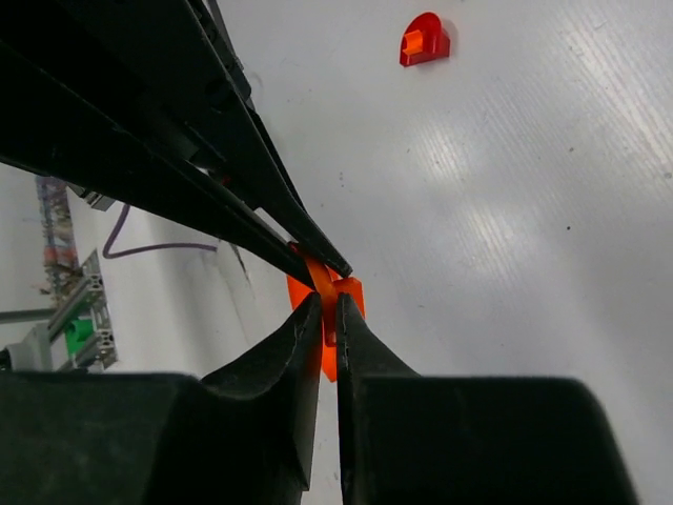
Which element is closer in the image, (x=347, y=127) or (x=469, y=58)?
(x=469, y=58)

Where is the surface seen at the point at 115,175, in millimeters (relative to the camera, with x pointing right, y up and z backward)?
(-56, 18, -100)

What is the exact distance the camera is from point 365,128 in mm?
430

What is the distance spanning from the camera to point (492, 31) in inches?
13.77

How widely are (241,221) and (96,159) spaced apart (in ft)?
0.136

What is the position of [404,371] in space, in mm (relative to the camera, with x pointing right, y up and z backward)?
(11, -23, -79)

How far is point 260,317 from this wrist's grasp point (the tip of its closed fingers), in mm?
396

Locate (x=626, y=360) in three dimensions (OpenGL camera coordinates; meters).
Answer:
(0.195, -0.076, -0.284)

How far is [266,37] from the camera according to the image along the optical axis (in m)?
0.535

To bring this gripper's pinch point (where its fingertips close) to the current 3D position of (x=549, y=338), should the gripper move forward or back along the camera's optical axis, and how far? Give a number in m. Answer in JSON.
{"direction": "forward", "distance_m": 0.165}

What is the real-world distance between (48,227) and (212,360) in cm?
185.8

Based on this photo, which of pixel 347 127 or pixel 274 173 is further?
pixel 347 127

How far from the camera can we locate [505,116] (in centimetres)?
34.1

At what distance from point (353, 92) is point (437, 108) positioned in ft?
0.347

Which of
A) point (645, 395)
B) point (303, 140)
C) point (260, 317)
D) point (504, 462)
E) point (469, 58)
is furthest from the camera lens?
point (260, 317)

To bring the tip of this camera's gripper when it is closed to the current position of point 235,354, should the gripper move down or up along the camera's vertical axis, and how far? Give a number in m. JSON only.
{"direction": "down", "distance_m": 0.124}

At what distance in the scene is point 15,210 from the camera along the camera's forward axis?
2.018 m

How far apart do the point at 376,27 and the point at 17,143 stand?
41.3 cm

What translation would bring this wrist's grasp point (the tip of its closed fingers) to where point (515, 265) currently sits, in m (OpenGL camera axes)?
(0.143, 0.006, -0.183)

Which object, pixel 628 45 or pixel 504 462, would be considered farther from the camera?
pixel 628 45

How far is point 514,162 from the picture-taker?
0.335m

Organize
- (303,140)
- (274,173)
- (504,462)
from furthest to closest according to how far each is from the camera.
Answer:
(303,140)
(274,173)
(504,462)

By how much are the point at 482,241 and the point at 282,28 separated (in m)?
0.373

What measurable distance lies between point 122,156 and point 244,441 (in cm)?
7.9

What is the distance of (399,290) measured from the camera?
1.308 feet

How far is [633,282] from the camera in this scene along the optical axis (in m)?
0.282

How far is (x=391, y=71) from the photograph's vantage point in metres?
0.413
